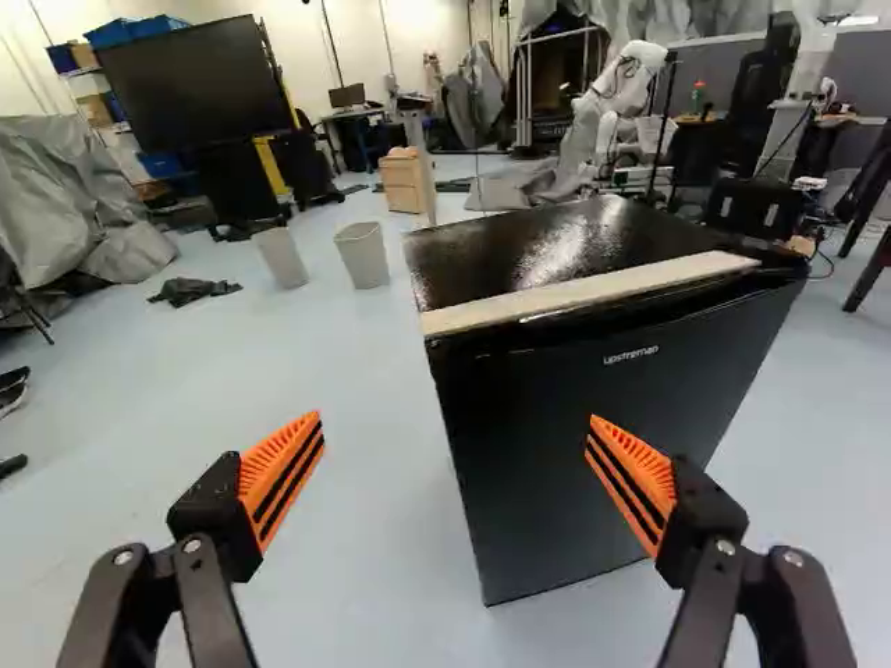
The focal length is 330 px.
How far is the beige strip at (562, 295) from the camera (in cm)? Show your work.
Physical size: about 42.4 cm
Opposite edges: (423, 325), (747, 257)
Size in pixels = sqrt((747 - 423)^2 + (325 - 257)^2) = 331 px
Depth = focal length * physical size / size in pixels = 330 * 42.4 / 331 = 42.3 cm
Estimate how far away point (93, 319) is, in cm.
253.7
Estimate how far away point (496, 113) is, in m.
7.094
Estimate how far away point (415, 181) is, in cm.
324.9
